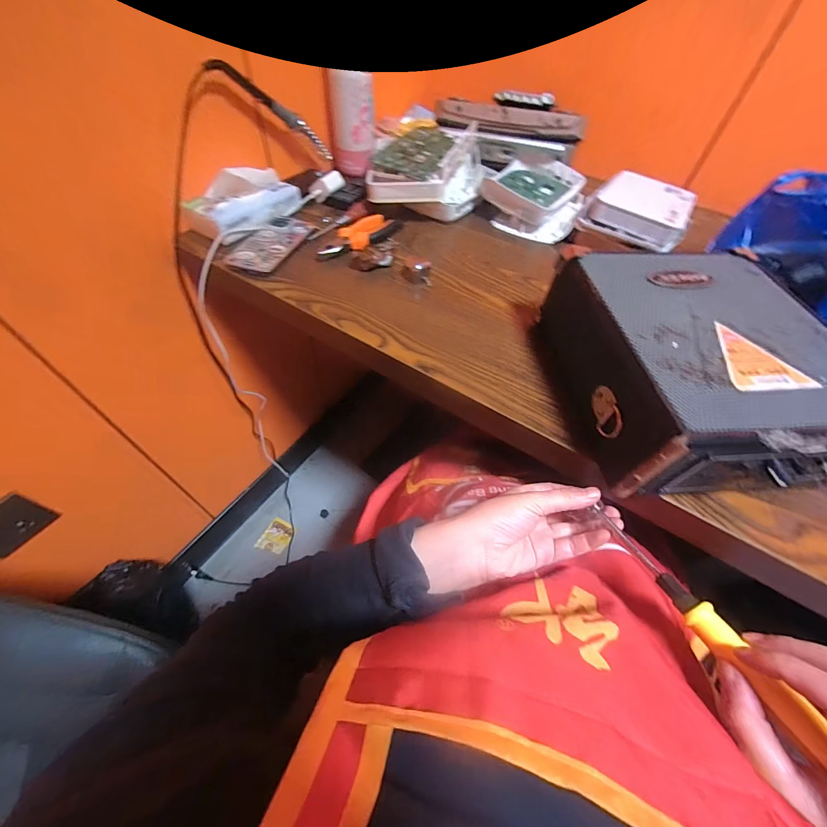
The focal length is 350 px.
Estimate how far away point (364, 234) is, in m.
0.524
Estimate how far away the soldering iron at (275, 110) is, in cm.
53.8
